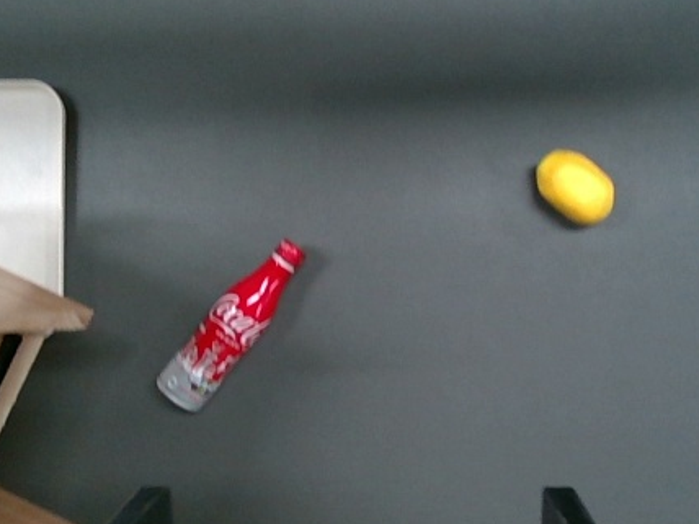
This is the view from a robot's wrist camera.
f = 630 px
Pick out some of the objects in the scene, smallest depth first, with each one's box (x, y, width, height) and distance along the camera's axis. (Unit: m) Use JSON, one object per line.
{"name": "yellow lemon", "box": [536, 150, 78, 75], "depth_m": 0.606}
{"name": "red Coca-Cola bottle", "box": [157, 240, 148, 171], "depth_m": 0.616}

